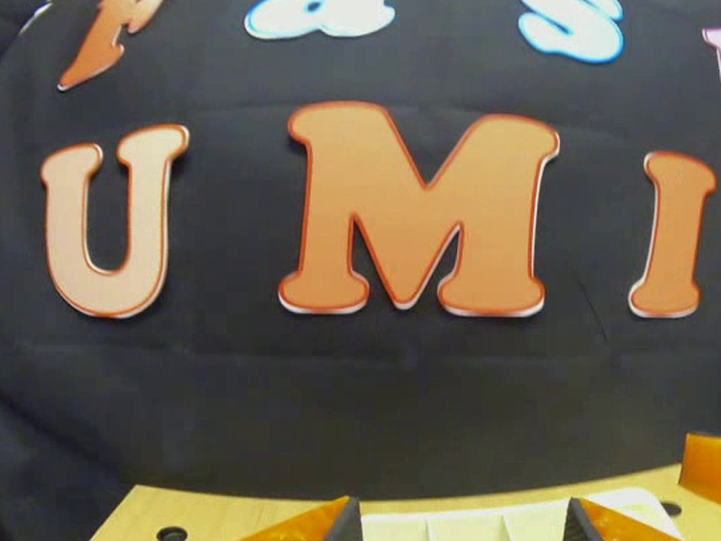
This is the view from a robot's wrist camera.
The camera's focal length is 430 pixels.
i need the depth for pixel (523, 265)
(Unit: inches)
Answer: 18.0 in.
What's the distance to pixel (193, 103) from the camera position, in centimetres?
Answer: 45.3 cm.
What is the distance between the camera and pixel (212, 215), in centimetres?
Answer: 46.9 cm.
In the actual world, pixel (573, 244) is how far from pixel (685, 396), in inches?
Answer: 13.7 in.
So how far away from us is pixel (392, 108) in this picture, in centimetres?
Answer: 44.2 cm.
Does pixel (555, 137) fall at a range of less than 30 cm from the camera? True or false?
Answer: False.
